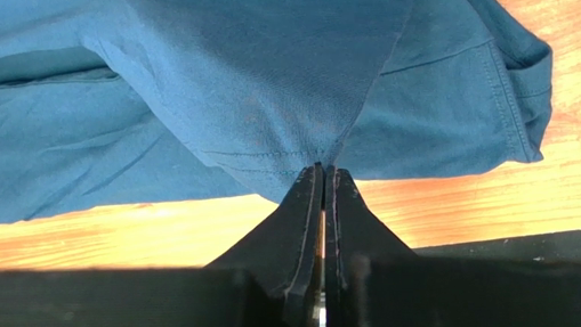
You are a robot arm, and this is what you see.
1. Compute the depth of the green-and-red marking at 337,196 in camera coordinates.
not visible
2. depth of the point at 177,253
15.6 inches
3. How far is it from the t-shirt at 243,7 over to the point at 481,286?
10.9 inches
